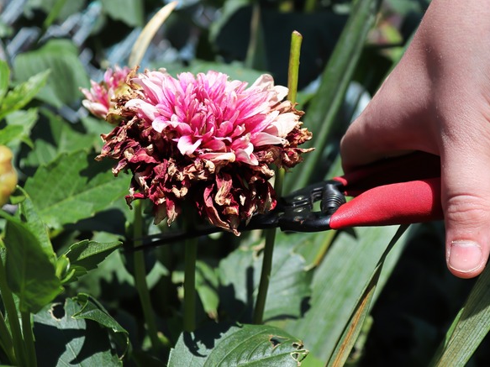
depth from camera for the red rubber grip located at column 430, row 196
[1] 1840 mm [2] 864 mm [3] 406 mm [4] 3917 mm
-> 3
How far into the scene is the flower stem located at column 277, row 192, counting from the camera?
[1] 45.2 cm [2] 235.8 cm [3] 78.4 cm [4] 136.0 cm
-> 1
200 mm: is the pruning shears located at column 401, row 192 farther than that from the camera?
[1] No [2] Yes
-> 2
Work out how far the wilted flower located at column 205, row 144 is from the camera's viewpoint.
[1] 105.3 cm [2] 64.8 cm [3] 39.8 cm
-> 3
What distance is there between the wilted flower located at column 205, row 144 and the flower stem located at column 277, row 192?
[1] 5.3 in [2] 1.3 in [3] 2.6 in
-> 3
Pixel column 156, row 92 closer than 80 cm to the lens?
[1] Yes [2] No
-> 1
